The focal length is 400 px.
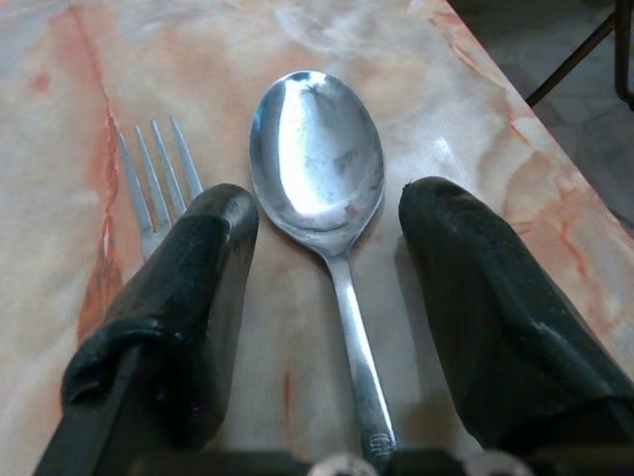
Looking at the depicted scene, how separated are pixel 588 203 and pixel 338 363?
88 mm

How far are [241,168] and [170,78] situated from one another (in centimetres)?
6.6

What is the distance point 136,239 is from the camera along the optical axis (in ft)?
0.42

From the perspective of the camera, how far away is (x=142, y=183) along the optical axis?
139 millimetres

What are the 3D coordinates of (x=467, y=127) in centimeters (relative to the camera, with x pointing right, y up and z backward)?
(5.3, 3.6, -13.8)

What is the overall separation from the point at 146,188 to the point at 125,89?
62 millimetres

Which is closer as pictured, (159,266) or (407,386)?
(159,266)

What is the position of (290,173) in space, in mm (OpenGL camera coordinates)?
(-7, 17, -118)

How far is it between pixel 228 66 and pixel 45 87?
0.09m

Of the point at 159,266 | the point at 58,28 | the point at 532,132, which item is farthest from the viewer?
the point at 58,28

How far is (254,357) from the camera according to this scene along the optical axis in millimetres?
102

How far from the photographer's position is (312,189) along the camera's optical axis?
115 millimetres

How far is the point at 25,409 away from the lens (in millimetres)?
104

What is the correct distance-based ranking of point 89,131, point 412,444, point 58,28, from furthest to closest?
1. point 58,28
2. point 89,131
3. point 412,444

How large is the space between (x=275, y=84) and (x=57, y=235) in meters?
0.09

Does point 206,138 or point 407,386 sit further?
point 206,138

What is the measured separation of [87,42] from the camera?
0.653 feet

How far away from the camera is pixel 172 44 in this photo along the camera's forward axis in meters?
0.19

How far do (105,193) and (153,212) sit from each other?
0.93 inches

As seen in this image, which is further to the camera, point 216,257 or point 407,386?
point 407,386

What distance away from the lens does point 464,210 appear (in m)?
0.08

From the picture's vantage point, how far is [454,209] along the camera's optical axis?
79 mm

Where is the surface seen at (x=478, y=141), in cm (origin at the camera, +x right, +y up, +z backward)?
(5.5, 3.0, -13.5)
